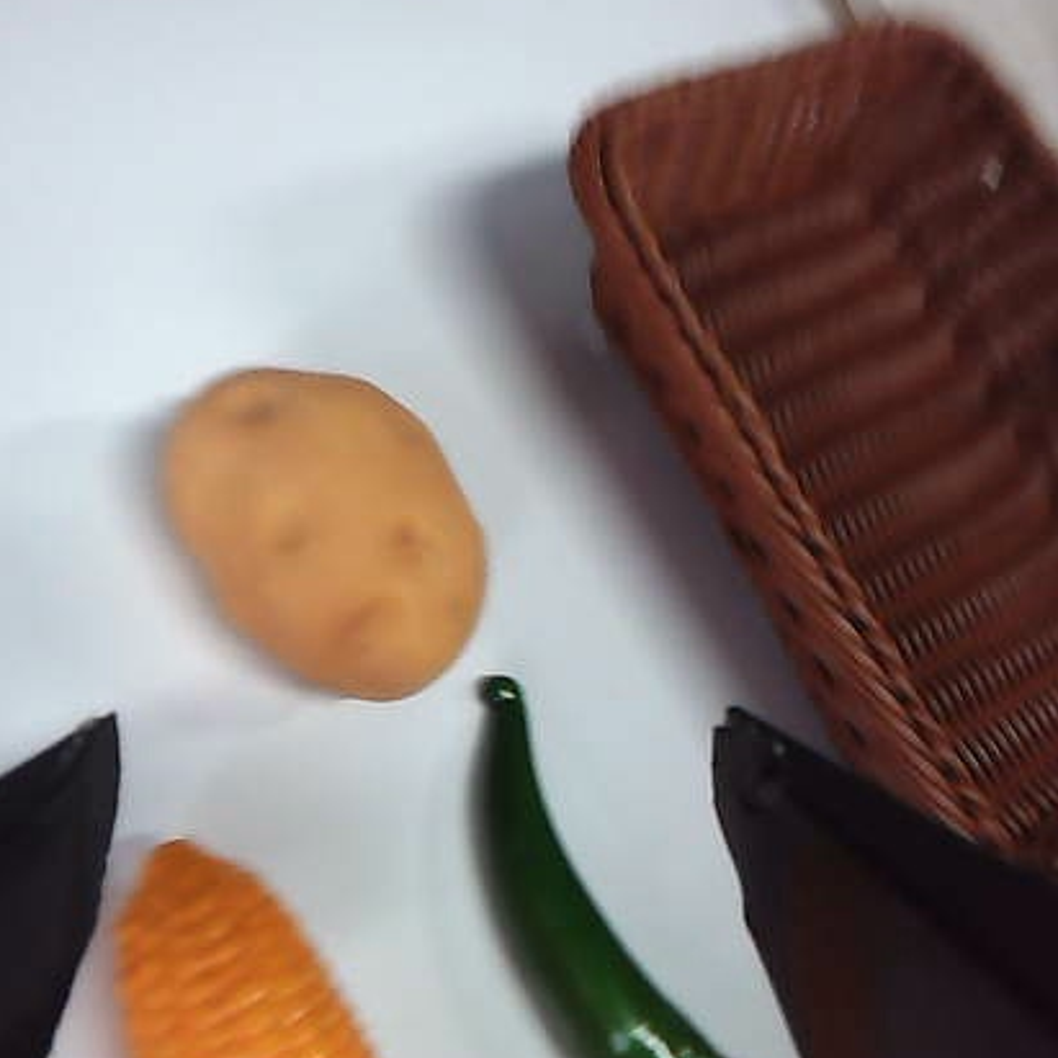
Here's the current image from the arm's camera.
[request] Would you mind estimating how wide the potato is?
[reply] I'd estimate 2.7 inches.
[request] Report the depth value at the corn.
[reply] I'd say 8.9 inches.
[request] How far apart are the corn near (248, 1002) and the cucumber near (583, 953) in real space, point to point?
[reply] My estimate is 3.8 inches.
